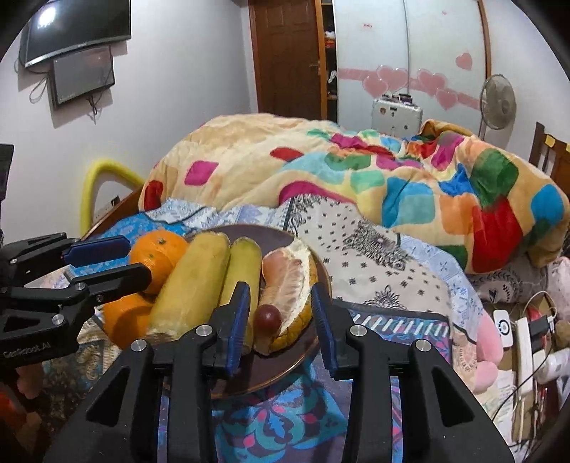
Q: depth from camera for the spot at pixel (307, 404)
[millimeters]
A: 119mm
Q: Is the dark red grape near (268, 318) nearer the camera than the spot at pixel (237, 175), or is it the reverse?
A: the dark red grape near (268, 318)
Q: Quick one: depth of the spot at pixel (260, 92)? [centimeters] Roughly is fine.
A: 228cm
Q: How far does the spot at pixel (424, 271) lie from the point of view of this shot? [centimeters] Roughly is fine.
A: 21cm
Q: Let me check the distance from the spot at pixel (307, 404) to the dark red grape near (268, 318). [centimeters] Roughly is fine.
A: 7cm
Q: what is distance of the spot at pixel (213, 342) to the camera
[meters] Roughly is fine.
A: 0.07m
